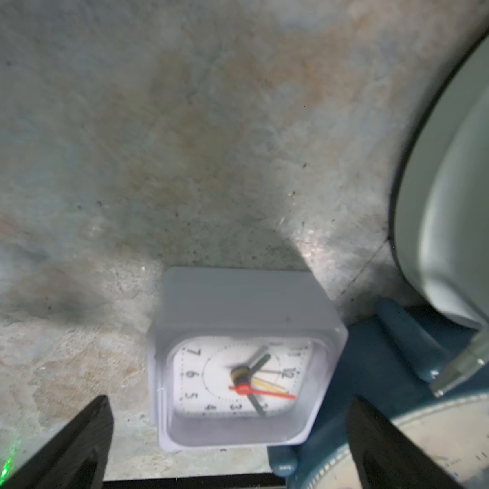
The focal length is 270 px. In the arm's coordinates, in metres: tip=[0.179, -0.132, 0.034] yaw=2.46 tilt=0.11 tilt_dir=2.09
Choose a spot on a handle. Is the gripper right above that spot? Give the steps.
Handle: pixel (423, 353)
Going straight down, the gripper lands at: (227, 388)
Offset right in the picture: about 0.069 m
Offset up in the picture: about 0.013 m
Picture right, in the arm's axes = (cos(yaw), sin(yaw)) = (cos(2.46), sin(2.46)) = (-0.777, 0.630)
Picture up, in the arm's axes = (-sin(yaw), cos(yaw)) = (-0.630, -0.777)
Move = offset right * picture right + offset up * picture up = 0.069 * (-0.777, 0.630) + 0.013 * (-0.630, -0.777) = (-0.062, 0.033) m
Goal = tip + move = (0.179, -0.132) + (-0.062, 0.033) = (0.117, -0.099) m
Length of the move = sqrt((-0.062)^2 + 0.033^2) = 0.070 m
Lined up (within 0.02 m)? 0.070 >= 0.02, so no
